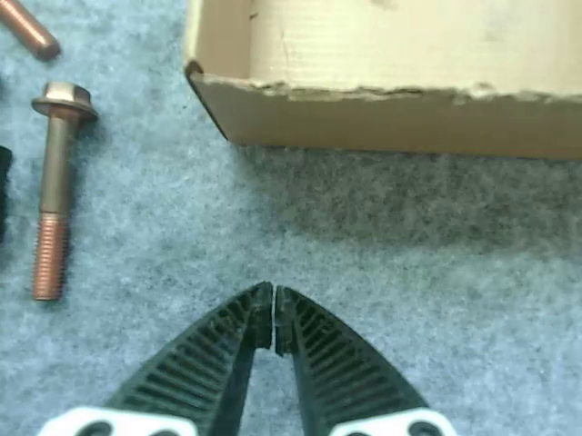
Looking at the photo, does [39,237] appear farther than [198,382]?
Yes

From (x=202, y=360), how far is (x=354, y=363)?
0.111 ft

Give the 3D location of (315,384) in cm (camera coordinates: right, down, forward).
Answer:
(0.3, 3.6, 8.8)

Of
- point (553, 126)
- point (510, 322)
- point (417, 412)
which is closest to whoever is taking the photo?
point (417, 412)

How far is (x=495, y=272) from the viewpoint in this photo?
0.450 ft

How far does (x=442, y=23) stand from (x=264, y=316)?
12.2cm

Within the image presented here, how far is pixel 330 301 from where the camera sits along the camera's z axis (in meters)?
0.137

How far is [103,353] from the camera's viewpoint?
5.40 inches

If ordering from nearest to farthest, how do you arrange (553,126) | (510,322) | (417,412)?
(417,412), (553,126), (510,322)

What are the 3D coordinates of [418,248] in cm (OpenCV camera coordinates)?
(4.0, 1.0, 13.9)

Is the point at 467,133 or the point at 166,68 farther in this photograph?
the point at 166,68

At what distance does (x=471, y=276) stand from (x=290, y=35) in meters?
0.107

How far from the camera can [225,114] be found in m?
0.116

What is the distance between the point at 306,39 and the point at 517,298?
0.382 ft

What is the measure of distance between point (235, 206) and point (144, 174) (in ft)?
0.116

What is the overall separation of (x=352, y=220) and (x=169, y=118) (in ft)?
0.249

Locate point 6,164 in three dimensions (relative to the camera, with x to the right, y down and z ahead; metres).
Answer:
(-0.104, -0.019, 0.145)

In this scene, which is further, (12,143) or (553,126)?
(12,143)

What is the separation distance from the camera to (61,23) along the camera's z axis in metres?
0.157

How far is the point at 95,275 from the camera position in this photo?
0.464ft

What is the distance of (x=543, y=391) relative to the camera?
5.14 inches

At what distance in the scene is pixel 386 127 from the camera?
0.117 meters

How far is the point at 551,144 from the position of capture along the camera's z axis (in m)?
0.127
